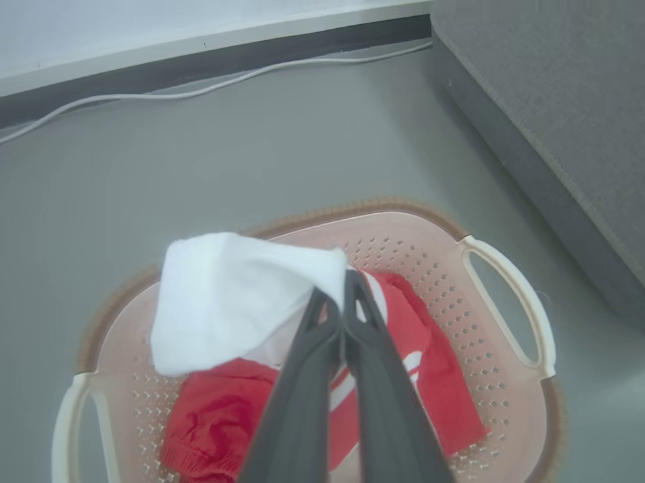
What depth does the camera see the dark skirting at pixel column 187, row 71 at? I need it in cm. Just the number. 55.0
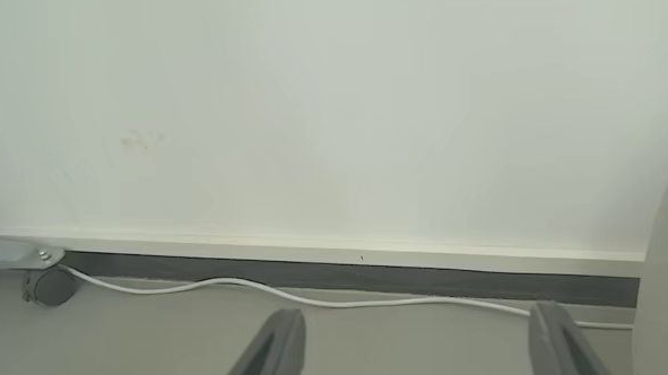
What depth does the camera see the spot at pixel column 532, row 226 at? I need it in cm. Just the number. 60.4
